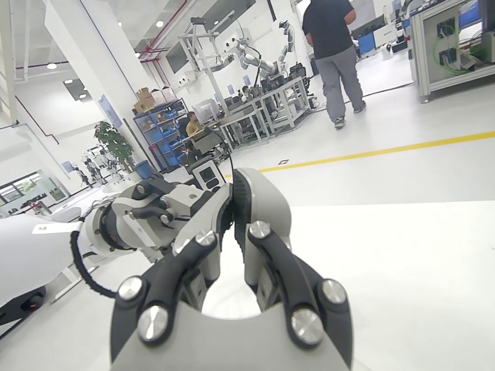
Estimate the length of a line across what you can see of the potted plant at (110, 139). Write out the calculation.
True size ≈ 127.3 cm
Endpoints: (97, 124), (134, 164)
Size in pixels = sqrt((134 - 97)^2 + (164 - 124)^2) = 54 px
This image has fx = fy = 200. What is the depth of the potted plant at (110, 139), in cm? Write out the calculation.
Distance = focal length * true size / size in pixels = 200 * 127.3 / 54 = 471.5 cm
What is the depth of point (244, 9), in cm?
551.9
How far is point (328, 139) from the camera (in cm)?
263.9
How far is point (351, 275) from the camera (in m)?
0.30
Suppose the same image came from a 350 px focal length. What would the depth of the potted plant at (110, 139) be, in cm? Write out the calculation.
Distance = focal length * true size / size in pixels = 350 * 127.3 / 54 = 825.1 cm
